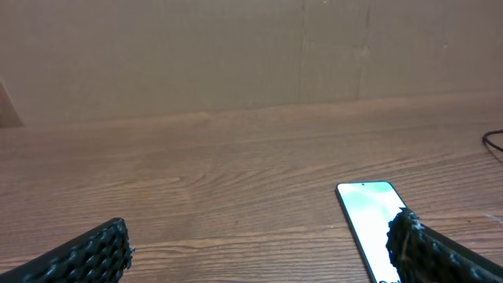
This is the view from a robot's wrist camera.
Q1. Do you need to move left to be aligned with the phone near (371, 201)?
A1. No

Q2. how far is the phone near (371, 201) in front of gripper along the direction its pointing
A2. Roughly 185 millimeters

